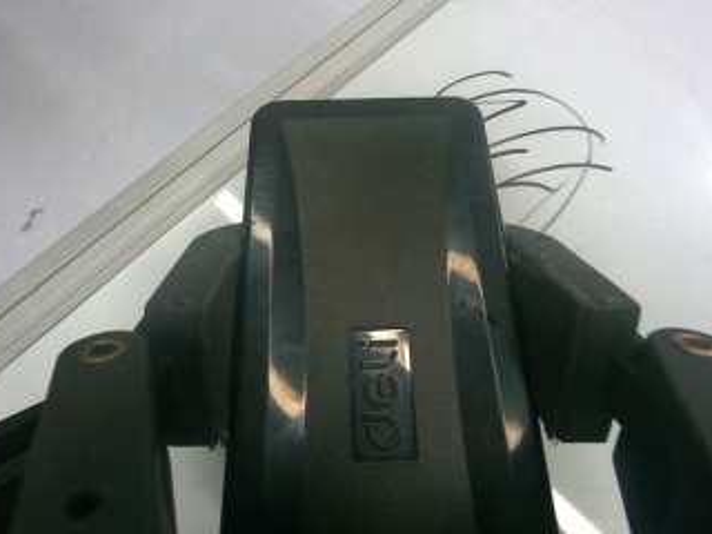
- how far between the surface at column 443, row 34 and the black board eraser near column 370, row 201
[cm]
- 10.0 centimetres
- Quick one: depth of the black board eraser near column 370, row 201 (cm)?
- 8.6 centimetres
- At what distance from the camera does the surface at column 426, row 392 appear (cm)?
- 7.2 centimetres
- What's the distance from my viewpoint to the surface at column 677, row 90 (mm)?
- 151 millimetres
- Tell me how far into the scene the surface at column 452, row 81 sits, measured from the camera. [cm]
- 14.9 centimetres
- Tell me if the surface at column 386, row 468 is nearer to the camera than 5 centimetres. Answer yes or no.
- No
